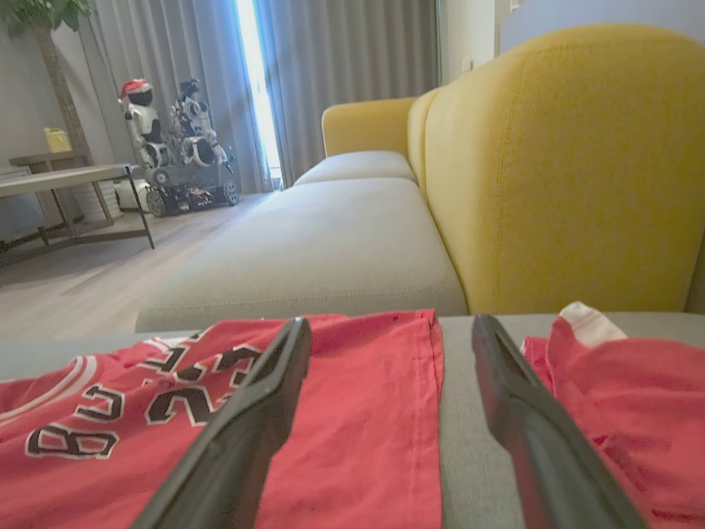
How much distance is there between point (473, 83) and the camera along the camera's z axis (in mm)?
700

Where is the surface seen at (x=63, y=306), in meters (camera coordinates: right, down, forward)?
(-1.153, 0.172, 1.671)

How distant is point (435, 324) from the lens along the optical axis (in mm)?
419

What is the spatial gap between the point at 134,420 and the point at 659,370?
36.0cm

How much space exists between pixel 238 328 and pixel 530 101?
424 mm

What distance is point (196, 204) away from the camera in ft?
11.066

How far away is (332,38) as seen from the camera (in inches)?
137.18

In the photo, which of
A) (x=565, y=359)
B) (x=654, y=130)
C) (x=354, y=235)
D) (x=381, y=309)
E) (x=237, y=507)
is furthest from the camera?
(x=354, y=235)

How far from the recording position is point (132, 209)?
3.571 m

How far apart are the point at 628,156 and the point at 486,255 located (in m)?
0.212

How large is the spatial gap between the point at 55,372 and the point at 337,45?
12.093 feet

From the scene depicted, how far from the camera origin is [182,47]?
11.832 feet

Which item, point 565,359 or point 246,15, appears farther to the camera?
point 246,15

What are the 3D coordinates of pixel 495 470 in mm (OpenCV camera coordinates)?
(87, 126, 229)

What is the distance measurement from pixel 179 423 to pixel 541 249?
18.44 inches

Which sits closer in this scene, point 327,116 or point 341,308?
point 341,308

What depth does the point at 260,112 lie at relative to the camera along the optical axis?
3722mm

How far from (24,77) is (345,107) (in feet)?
7.164

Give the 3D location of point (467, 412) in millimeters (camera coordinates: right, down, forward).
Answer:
(83, 107, 279)

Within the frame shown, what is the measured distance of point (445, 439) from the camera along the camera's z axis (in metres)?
0.257

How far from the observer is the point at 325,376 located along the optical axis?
0.330m

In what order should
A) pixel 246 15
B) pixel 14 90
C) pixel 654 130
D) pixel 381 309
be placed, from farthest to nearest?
pixel 246 15 > pixel 14 90 > pixel 381 309 > pixel 654 130

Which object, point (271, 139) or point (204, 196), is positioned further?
point (271, 139)
